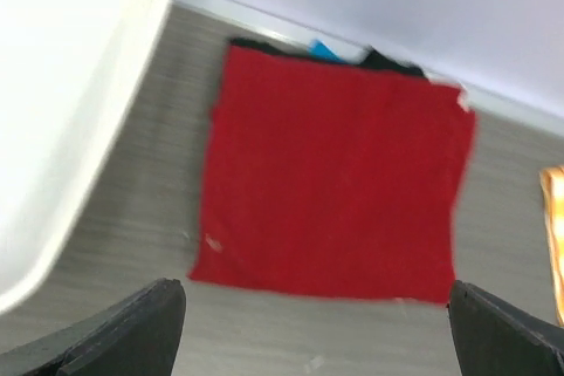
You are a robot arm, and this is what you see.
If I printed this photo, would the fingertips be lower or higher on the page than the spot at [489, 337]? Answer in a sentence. The fingertips are higher in the photo.
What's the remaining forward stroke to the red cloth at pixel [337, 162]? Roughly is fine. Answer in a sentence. Along the tool axis, the red cloth at pixel [337, 162] sits beyond the tool tip by 25 centimeters.
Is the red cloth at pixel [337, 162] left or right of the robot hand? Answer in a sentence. To line up with the red cloth at pixel [337, 162], the gripper must shift right.
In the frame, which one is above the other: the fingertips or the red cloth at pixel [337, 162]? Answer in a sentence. In the frame, the red cloth at pixel [337, 162] is above the fingertips.
